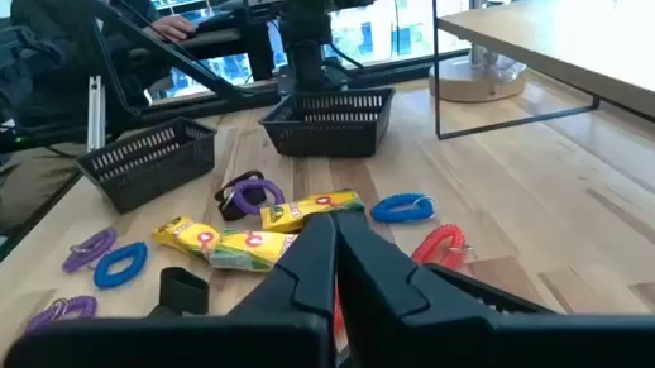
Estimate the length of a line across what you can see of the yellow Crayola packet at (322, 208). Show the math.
Actual span ≈ 9.6 cm
Opposite edges: (261, 224), (360, 199)
Apparent span = √((360 - 261)² + (224 - 199)²) = 102 px
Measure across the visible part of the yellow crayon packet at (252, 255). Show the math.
Actual span ≈ 3.2 cm
Opposite edges: (251, 271), (254, 232)
Apparent span = √((254 - 251)² + (271 - 232)²) = 39 px
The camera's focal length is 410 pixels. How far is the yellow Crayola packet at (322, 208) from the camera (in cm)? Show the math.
Distance from the camera = focal length · actual span / apparent span = 410 · 9.6 / 102 = 38.6 cm
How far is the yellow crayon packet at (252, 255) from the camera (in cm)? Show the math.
Distance from the camera = focal length · actual span / apparent span = 410 · 3.2 / 39 = 33.6 cm
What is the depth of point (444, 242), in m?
0.33
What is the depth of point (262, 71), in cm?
123.4
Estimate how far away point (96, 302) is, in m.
0.34
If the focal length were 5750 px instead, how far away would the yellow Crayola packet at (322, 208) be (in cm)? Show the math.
Distance from the camera = focal length · actual span / apparent span = 5750 · 9.6 / 102 = 541.2 cm
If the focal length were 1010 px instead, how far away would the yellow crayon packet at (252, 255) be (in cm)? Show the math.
Distance from the camera = focal length · actual span / apparent span = 1010 · 3.2 / 39 = 82.9 cm
